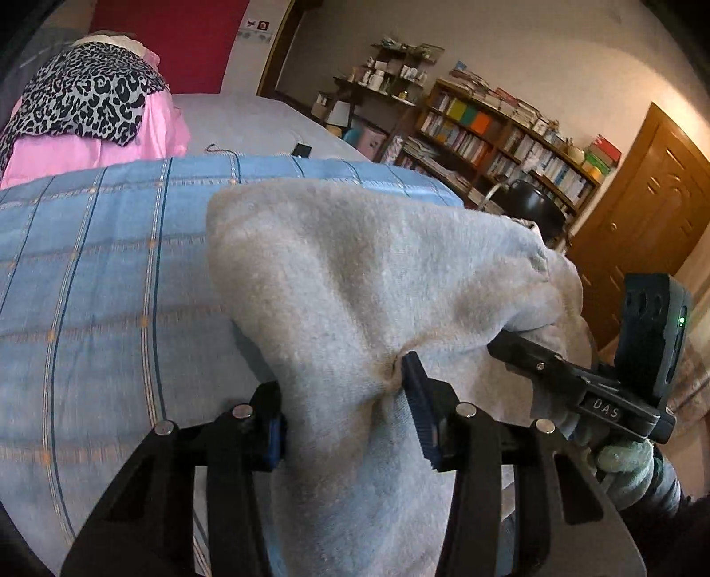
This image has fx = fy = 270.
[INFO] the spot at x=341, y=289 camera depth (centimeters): 12.2
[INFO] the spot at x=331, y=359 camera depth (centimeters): 10.0
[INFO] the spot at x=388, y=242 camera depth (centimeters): 13.0
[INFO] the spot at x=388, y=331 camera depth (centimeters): 12.2
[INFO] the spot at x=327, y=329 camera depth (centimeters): 10.5
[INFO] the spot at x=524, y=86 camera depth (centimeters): 136.4
